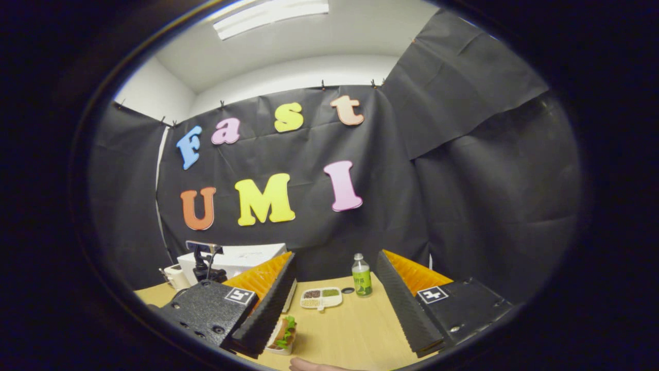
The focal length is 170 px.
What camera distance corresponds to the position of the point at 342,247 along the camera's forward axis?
852mm

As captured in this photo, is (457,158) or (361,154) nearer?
(457,158)

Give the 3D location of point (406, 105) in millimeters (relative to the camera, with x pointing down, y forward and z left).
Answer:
(-596, 843, -471)

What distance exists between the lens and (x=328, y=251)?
0.844 meters

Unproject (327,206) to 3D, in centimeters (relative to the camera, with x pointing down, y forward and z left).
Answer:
(10.6, 87.8, 2.3)

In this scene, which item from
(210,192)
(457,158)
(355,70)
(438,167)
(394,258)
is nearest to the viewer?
(394,258)

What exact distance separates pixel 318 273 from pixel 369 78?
1.832 meters

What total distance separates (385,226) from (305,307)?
0.633 metres

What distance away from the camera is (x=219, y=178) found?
87.4 cm

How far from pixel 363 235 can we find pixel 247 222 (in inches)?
26.19

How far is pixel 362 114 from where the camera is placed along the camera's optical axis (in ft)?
3.284

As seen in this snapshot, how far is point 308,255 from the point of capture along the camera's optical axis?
831 millimetres

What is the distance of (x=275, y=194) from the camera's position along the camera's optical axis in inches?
34.93

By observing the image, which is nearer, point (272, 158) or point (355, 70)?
point (272, 158)

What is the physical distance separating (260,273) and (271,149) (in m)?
0.957

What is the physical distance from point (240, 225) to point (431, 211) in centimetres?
109.8

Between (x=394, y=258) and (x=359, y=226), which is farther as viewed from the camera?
(x=359, y=226)

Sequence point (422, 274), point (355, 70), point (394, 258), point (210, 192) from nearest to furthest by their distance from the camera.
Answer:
1. point (422, 274)
2. point (394, 258)
3. point (210, 192)
4. point (355, 70)

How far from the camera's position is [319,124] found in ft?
3.196

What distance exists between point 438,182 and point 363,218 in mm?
465

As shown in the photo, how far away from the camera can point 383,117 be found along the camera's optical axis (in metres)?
0.981

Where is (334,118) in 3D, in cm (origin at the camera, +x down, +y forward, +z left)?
(-51.4, 98.3, -1.9)

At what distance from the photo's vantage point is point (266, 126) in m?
0.951
